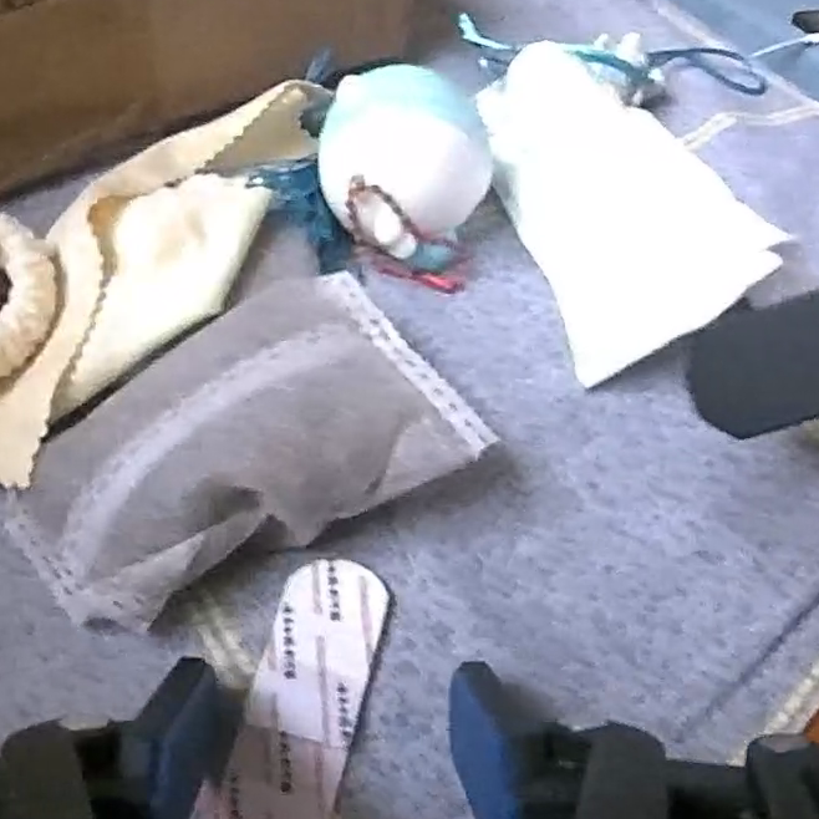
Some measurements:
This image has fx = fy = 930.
Prompt: Is the pale egg-shaped plush wider than what fits between fingers that open to 70mm?
Response: no

Prompt: The white cloth at [646, 245]: which way does the pale egg-shaped plush have to move to get there, right or left?
Response: right

